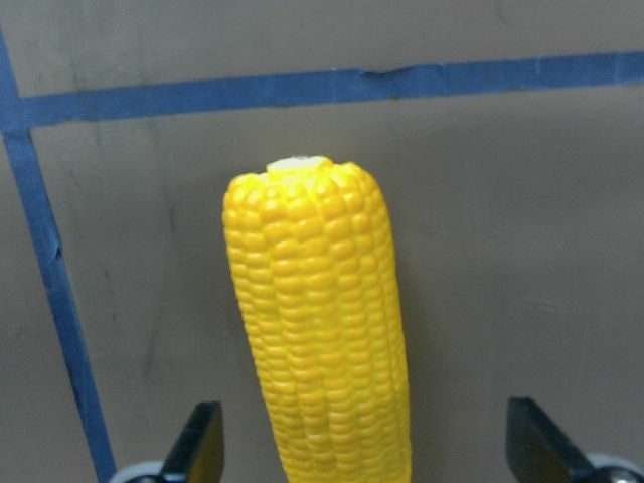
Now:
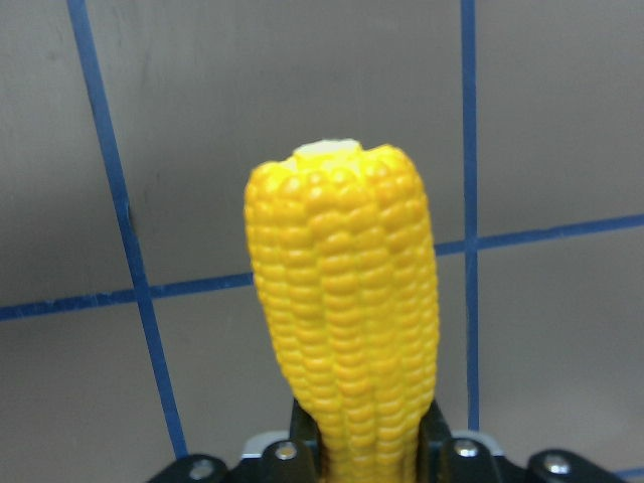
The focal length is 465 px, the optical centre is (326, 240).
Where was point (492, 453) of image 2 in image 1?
on the gripper
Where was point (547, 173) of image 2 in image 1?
out of view
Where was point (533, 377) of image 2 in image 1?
out of view
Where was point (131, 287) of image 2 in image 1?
out of view
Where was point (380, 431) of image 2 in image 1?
moved
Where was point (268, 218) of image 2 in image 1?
moved
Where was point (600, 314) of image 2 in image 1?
out of view
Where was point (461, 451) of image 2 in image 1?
on the gripper
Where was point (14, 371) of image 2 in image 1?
out of view
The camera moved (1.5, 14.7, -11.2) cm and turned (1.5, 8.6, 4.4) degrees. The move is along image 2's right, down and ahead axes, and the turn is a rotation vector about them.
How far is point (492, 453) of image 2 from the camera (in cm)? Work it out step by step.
Match in image 1: it moves with the camera, so can't triangulate
Depth ≈ 11.4 cm
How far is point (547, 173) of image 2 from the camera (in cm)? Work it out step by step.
Match in image 1: out of view, so can't triangulate
Depth ≈ 33.3 cm
